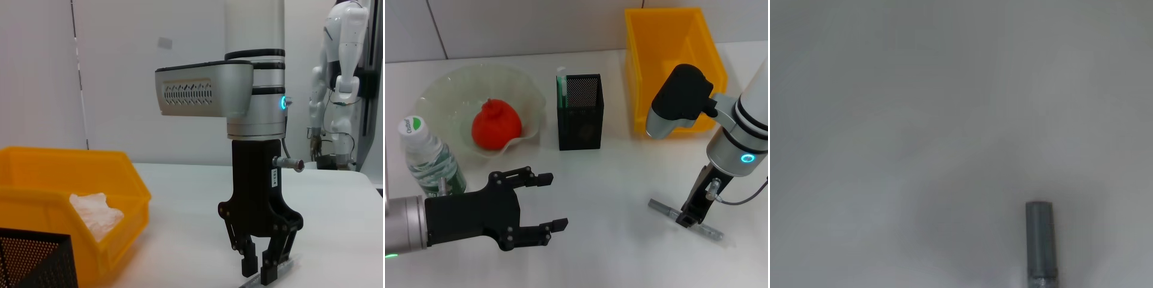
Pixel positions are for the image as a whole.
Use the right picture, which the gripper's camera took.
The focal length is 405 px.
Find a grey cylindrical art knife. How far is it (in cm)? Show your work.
Pixel: (1039, 237)
Edge pixels: (1027, 245), (1055, 244)
Size in the image = √((1055 − 1027)² + (245 − 244)²) = 28 px
True size ≈ 1.3 cm
Distance from the camera = focal length × true size ÷ size in the image = 405 × 1.3 ÷ 28 = 18.8 cm
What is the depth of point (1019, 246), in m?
0.196
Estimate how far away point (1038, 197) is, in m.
0.198
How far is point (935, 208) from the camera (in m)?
0.202
